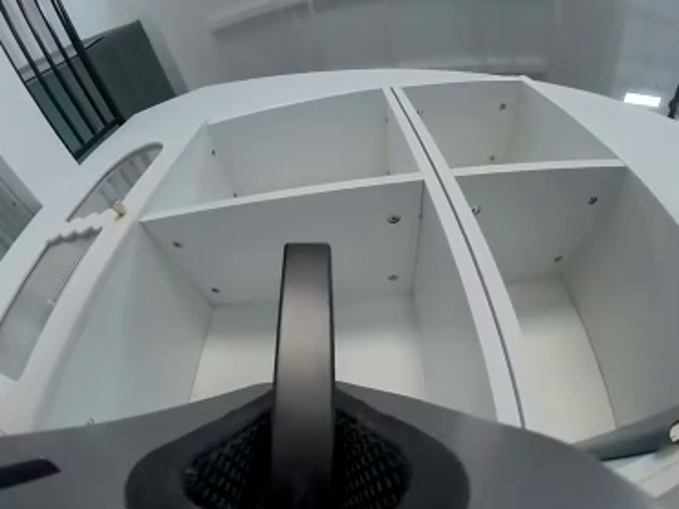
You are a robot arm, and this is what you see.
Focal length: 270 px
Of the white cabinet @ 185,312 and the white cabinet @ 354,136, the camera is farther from the white cabinet @ 354,136.
